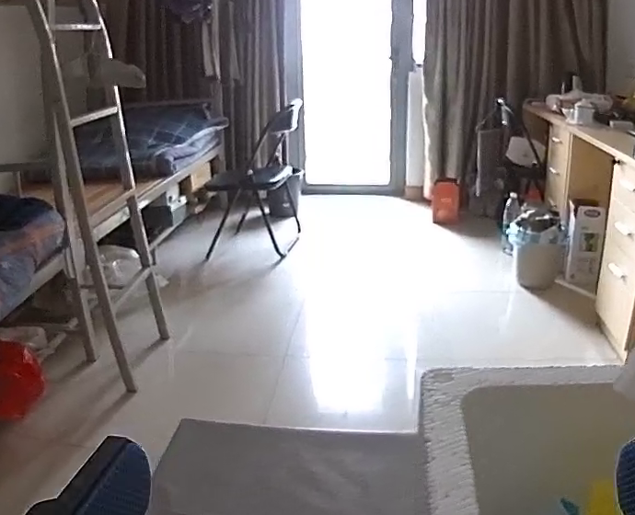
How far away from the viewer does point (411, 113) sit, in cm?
368.2 cm.
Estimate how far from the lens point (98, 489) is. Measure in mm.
It's roughly 89 mm from the lens.
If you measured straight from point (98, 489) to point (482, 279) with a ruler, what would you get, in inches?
Roughly 103.3 in in a straight line.
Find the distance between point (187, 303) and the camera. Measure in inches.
I'd estimate 95.6 in.
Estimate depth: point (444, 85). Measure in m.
Around 3.439 m.
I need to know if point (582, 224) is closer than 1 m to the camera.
No
